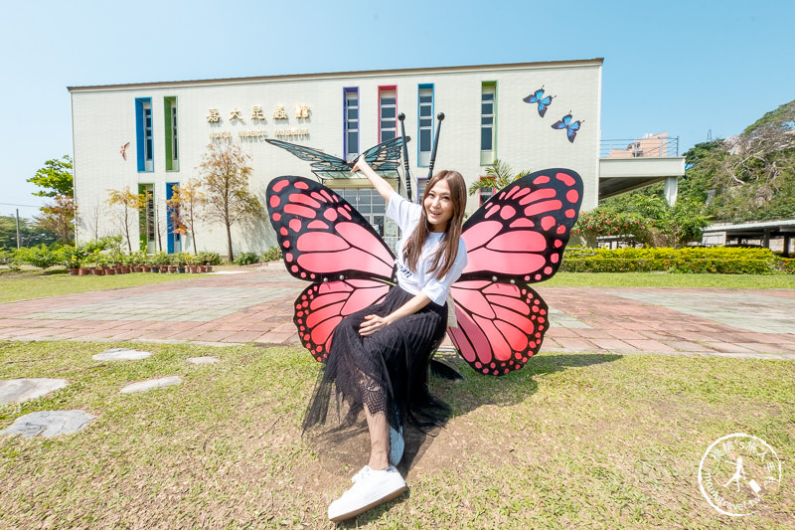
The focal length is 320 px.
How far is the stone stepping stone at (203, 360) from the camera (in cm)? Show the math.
Endpoints: (187, 361), (219, 359)
True size ≈ 25.7 cm
Size in pixels = √((219 - 187)² + (361 - 359)²) = 32 px
Distance = focal length · true size / size in pixels = 320 · 25.7 / 32 = 257.0 cm
